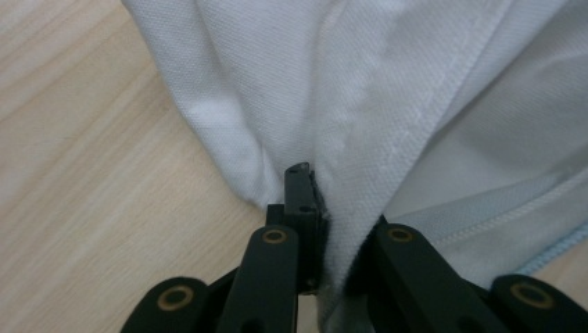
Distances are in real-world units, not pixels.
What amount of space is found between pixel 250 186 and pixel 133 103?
0.068 metres

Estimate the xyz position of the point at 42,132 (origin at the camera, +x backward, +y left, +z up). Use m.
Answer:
(-0.121, 0.102, 0.014)

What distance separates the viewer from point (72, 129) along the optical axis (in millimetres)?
122

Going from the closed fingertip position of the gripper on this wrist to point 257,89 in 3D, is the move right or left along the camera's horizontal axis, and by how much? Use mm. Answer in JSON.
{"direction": "left", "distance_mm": 21}

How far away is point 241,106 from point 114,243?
75 millimetres

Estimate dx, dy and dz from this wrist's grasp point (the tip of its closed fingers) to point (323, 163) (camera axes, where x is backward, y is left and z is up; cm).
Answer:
(1.8, 0.0, 0.9)

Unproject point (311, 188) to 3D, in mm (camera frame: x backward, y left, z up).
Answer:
(-93, -5, -6)

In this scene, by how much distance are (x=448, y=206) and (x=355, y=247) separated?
2.02 inches

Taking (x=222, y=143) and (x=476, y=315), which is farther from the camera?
(x=222, y=143)

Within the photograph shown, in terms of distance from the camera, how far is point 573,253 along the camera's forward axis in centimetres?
10.4

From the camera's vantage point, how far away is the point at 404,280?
58 mm

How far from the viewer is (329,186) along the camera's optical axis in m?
0.091

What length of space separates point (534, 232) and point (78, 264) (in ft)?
0.557

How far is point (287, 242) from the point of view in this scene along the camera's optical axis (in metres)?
0.070

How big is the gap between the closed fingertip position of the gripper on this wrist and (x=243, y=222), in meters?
0.034

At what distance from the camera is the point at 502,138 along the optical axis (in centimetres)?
11.0

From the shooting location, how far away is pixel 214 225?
0.120 meters

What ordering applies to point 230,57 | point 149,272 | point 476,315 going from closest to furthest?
1. point 476,315
2. point 230,57
3. point 149,272

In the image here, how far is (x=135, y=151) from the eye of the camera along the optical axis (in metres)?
0.122

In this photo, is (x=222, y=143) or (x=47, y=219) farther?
(x=47, y=219)

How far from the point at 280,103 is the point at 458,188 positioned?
0.072 m

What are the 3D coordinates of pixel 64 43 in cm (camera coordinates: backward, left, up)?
(-12.7, 9.7, 5.2)

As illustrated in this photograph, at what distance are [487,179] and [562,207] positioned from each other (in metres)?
0.027

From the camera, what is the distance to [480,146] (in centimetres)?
11.2

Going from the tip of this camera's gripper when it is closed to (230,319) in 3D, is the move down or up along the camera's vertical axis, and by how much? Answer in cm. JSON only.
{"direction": "down", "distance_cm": 1.7}

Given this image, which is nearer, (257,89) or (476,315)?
(476,315)

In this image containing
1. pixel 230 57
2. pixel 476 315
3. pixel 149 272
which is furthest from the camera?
pixel 149 272
